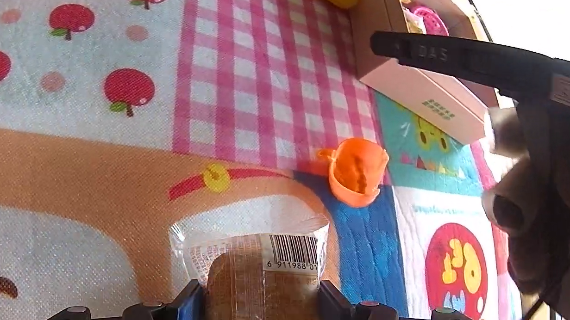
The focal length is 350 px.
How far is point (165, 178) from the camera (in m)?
0.183
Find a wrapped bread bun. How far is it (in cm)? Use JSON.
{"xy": [258, 293], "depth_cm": 12.3}
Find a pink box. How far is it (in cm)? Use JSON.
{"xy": [420, 85], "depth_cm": 28.8}
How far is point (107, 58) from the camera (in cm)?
17.8
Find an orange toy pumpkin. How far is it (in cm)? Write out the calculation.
Location: (356, 171)
Edges: (346, 138), (370, 204)
Size in pixels = sqrt((370 - 346)^2 + (204 - 138)^2) = 70 px
Physical size ≈ 5.2 cm
Distance = focal length * physical size / size in pixels = 350 * 5.2 / 70 = 26.0 cm
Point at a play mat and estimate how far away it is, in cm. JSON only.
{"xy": [73, 140], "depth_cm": 15.9}
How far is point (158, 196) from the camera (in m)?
0.178
